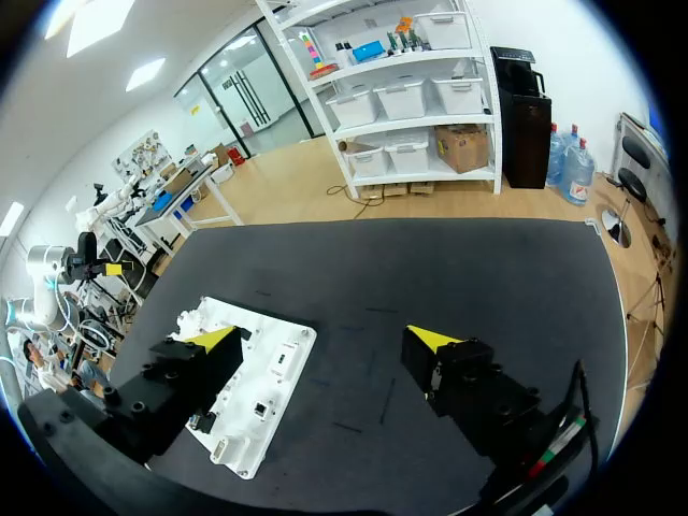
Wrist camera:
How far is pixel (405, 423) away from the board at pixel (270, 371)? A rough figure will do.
It comes to 18 cm.
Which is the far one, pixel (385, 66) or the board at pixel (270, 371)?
Probably pixel (385, 66).
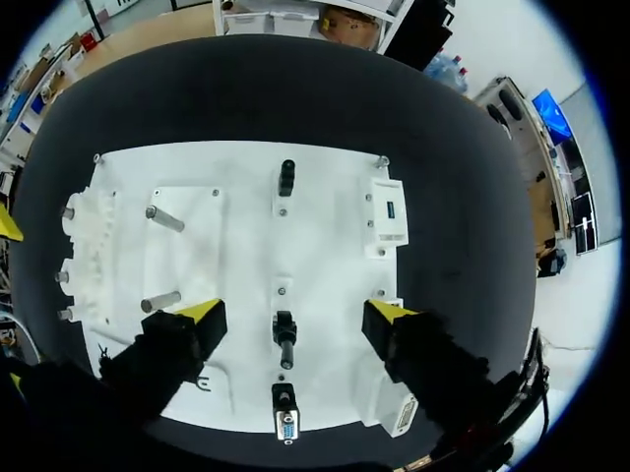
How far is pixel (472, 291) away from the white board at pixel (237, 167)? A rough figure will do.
It comes to 28 cm.
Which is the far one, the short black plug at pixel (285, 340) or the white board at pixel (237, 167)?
Probably the white board.
